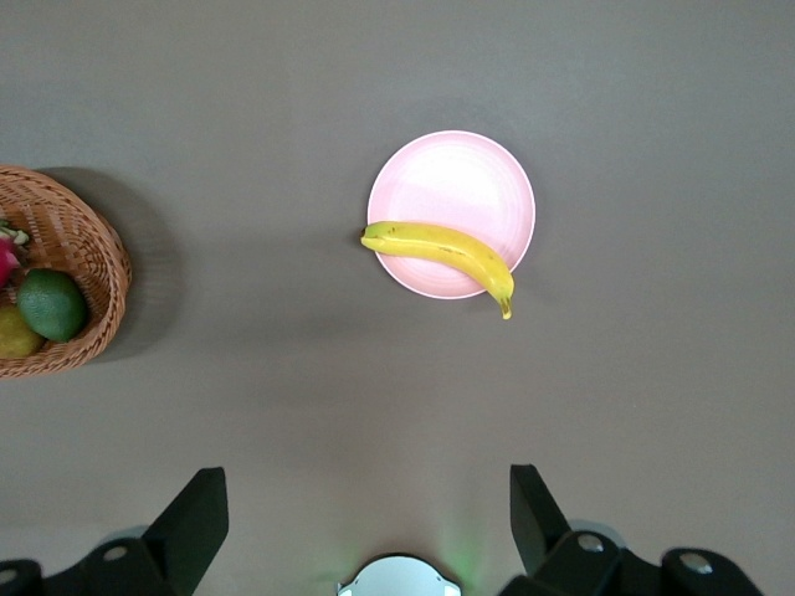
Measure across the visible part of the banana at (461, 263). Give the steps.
Physical span ≈ 17.1 cm
Endpoints: (380, 221), (512, 290)
Span in pixels = √((512 − 380)² + (290 − 221)²) = 149 px
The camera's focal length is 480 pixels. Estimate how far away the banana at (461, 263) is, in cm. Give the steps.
Distance from the camera = focal length × physical span ÷ span in pixels = 480 × 17.1 ÷ 149 = 55.1 cm
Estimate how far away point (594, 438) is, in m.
0.67
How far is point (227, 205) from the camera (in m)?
0.59
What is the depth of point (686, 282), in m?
0.61
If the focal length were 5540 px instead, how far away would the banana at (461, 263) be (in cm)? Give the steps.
Distance from the camera = focal length × physical span ÷ span in pixels = 5540 × 17.1 ÷ 149 = 635.8 cm
